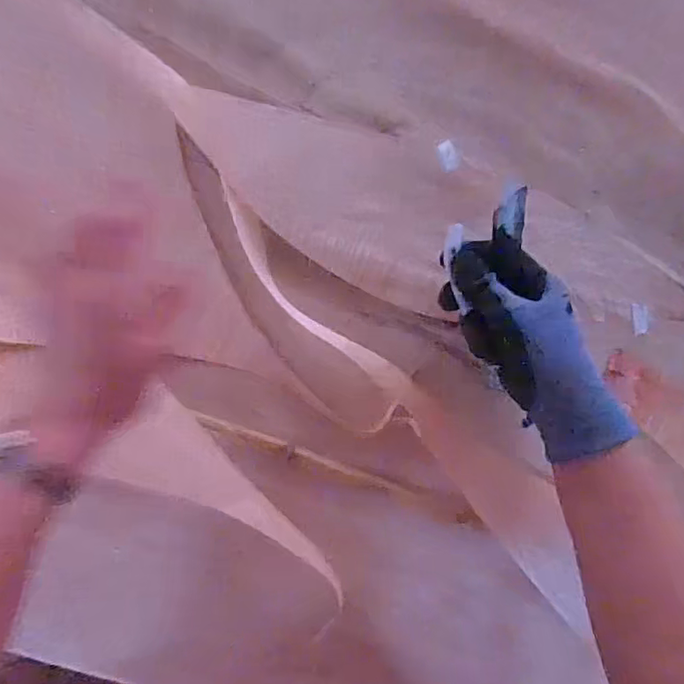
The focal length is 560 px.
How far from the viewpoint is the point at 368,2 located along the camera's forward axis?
477mm

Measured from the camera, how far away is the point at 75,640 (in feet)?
1.47

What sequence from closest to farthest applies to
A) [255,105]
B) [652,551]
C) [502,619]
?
[652,551], [255,105], [502,619]

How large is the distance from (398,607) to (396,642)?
1.27 inches

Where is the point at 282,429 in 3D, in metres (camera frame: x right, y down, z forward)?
(-0.048, 0.072, 0.463)

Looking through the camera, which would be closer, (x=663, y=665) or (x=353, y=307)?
(x=663, y=665)

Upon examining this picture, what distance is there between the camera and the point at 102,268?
0.41 meters

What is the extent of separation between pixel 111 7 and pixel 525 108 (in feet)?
1.14

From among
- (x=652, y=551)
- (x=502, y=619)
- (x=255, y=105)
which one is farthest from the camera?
(x=502, y=619)

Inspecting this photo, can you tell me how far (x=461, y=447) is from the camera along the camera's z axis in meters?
0.47

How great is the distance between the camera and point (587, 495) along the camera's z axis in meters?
0.40

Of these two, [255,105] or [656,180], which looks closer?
[255,105]

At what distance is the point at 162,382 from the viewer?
0.43 metres

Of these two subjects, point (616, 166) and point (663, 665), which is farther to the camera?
point (616, 166)

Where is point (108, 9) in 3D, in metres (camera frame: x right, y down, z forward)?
(-0.180, -0.256, 0.435)

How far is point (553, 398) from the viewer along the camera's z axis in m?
0.40

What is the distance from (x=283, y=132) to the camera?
1.482ft

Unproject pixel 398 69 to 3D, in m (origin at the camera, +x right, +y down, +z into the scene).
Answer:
(0.048, -0.231, 0.478)

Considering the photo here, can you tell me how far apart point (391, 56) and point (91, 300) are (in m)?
0.32

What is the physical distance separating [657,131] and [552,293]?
0.700 ft

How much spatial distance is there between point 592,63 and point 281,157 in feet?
0.95

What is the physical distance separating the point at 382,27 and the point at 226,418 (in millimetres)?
352

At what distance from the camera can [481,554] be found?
483 millimetres
